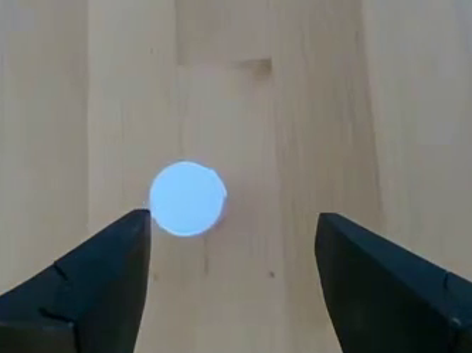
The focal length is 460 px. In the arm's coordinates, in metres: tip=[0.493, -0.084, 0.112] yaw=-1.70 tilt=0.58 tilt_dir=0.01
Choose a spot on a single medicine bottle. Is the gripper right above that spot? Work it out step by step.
Single medicine bottle: pixel (189, 199)
Going straight down, the gripper lands at: (236, 247)
Error right in the image ≈ -0.016 m
Error up in the image ≈ 0.015 m
Image right, in the arm's axes = (cos(yaw), sin(yaw)) = (cos(-1.70), sin(-1.70)) = (-0.129, -0.992)
Image up, in the arm's axes = (-sin(yaw), cos(yaw)) = (0.992, -0.129)
Move = error right * image right + error up * image up = -0.016 * (-0.129, -0.992) + 0.015 * (0.992, -0.129) = (0.017, 0.014) m
New position = tip + move = (0.493, -0.084) + (0.017, 0.014) = (0.510, -0.070) m
Length of the move = sqrt(0.017^2 + 0.014^2) = 0.022 m
Lined up (within 0.02 m)? 0.022 >= 0.02, so no
